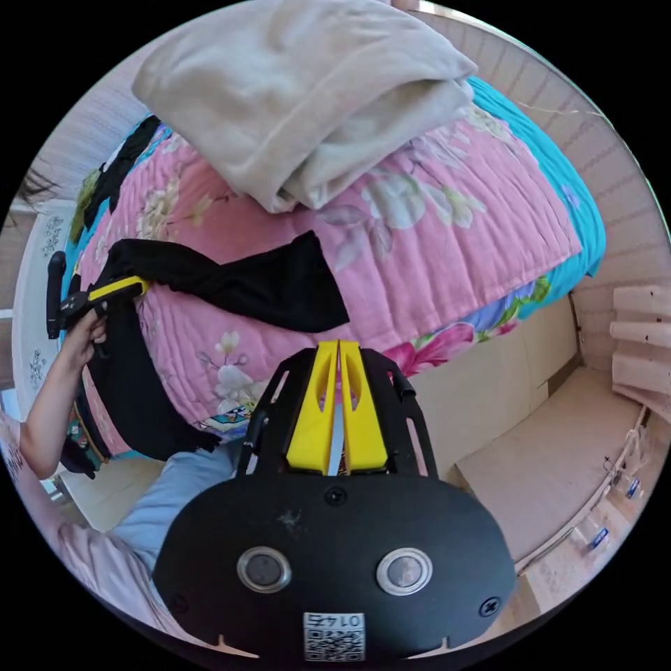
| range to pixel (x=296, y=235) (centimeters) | 24.5 |
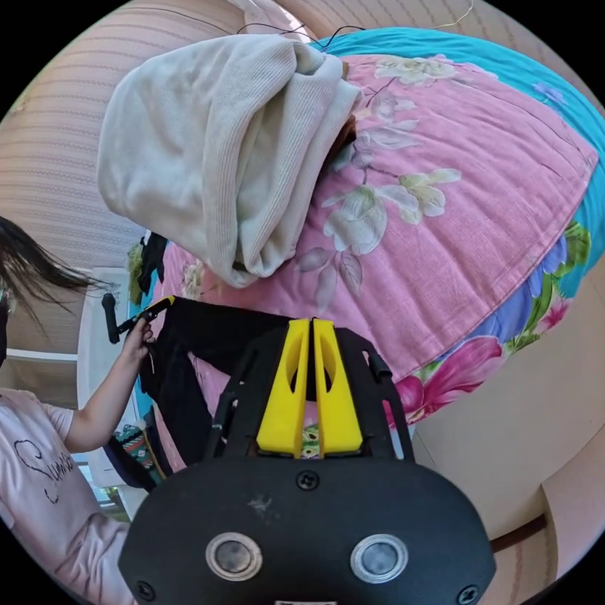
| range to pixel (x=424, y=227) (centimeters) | 19.6 |
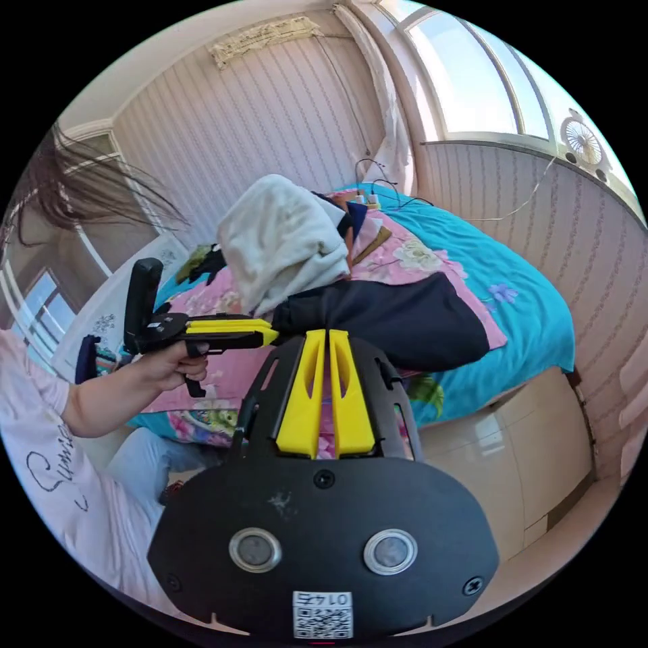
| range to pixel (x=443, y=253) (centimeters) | 54.4 |
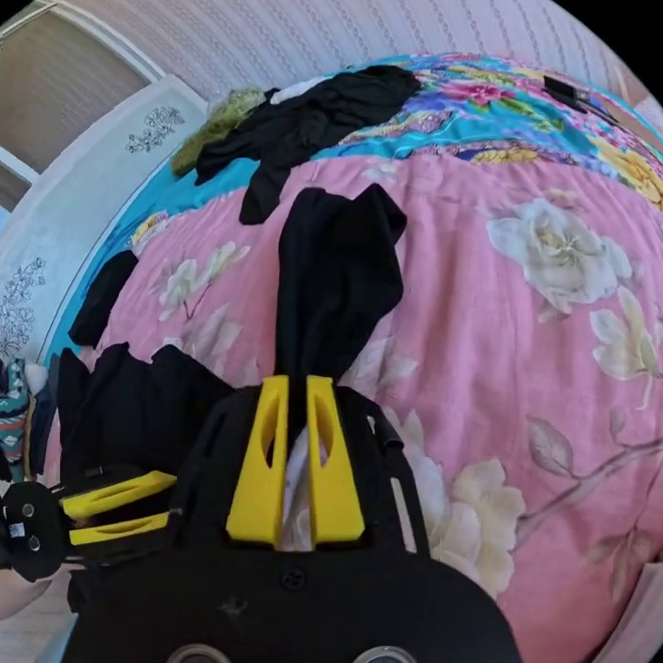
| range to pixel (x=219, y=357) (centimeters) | 26.8 |
